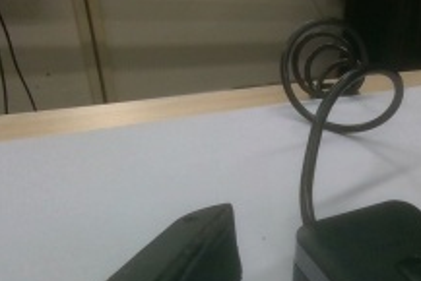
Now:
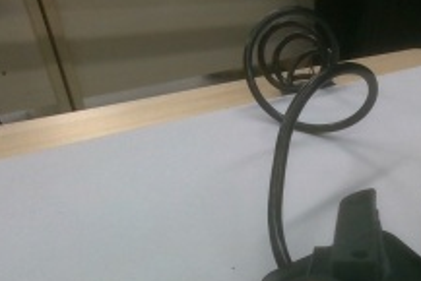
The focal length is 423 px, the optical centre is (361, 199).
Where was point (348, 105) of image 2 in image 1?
[372, 111]
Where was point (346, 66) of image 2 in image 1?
[376, 68]
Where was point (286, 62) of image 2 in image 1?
[316, 72]
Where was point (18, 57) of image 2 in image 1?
[62, 60]
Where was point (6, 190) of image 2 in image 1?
[66, 160]
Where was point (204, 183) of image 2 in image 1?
[239, 167]
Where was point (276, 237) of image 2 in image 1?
[306, 209]
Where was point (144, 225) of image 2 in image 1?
[185, 197]
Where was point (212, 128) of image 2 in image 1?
[247, 122]
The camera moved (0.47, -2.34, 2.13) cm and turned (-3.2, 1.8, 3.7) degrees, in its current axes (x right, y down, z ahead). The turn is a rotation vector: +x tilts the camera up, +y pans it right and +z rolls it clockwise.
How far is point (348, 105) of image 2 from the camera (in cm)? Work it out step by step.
In image 1: (372, 111)
Lens distortion: small
Corrected for the turn = (372, 111) rotated by (3.2, -1.8, -3.7) degrees = (352, 86)
Parallax in y = 86 - 105 = -19 px
Pixels from centre = 86 - 199 = -113 px
Depth = (focal length * move down - pixels from centre * move ahead) / parallax = (423 * (-2.34) - (-113) * 2.13) / (-19) = (-989.82 - (-240.69)) / (-19) = -749.13 / (-19) = 39.4 cm
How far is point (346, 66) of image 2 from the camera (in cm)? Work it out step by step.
In image 1: (376, 68)
Lens distortion: small
Corrected for the turn = (376, 68) rotated by (3.2, -1.8, -3.7) degrees = (353, 41)
Parallax in y = 41 - 66 = -25 px
Pixels from centre = 41 - 199 = -158 px
Depth = (focal length * move down - pixels from centre * move ahead) / parallax = (423 * (-2.34) - (-158) * 2.13) / (-25) = (-989.82 - (-336.54)) / (-25) = -653.28 / (-25) = 26.1 cm
